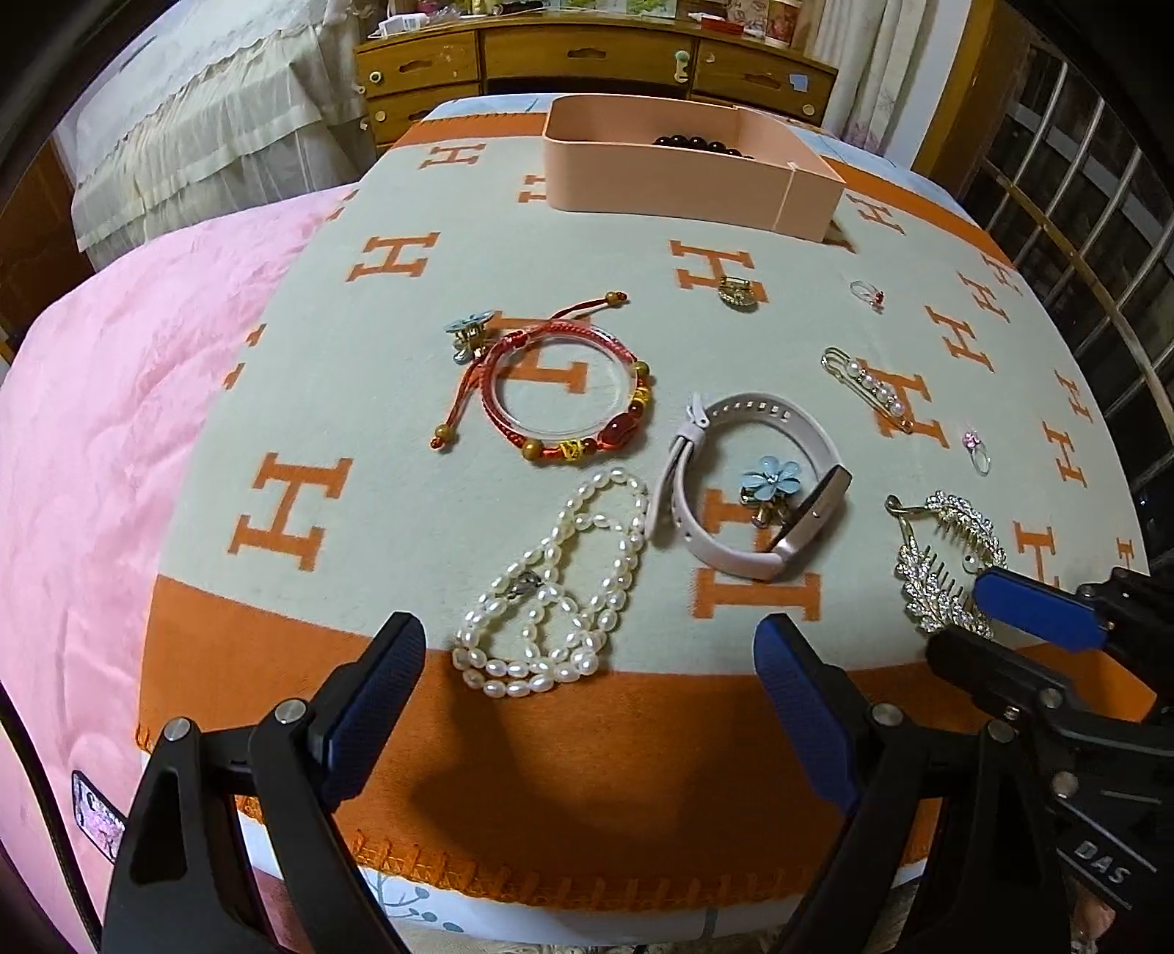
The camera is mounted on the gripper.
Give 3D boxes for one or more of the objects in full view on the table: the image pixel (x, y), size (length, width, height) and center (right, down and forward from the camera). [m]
1. pink smart watch band: [814, 513], [0.074, 0.057, 0.024], [0.056, -0.003, 0.142] m

